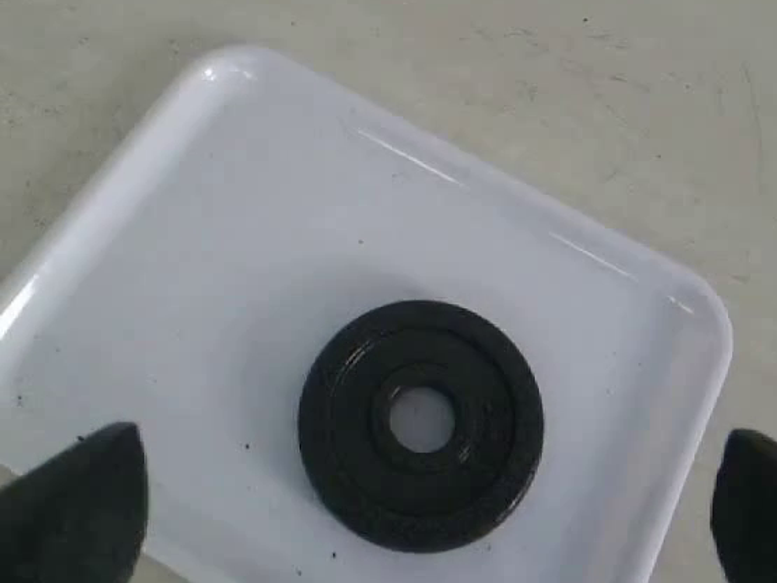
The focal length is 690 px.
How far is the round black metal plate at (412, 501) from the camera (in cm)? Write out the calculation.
Physical span ≈ 9.3 cm
Opposite edges: (420, 302), (420, 551)
Span in pixels = 551 - 302 = 249 px
Depth = focal length × physical span / span in pixels = 690 × 9.3 / 249 = 25.8 cm
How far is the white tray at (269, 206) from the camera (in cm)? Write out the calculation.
Physical span ≈ 26.7 cm
Opposite edges: (55, 227), (659, 546)
Span in pixels = √((659 - 55)² + (546 - 227)²) = 683 px
Depth = focal length × physical span / span in pixels = 690 × 26.7 / 683 = 27.0 cm
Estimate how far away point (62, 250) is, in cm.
27.6
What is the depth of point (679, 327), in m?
0.297
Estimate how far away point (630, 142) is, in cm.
33.2
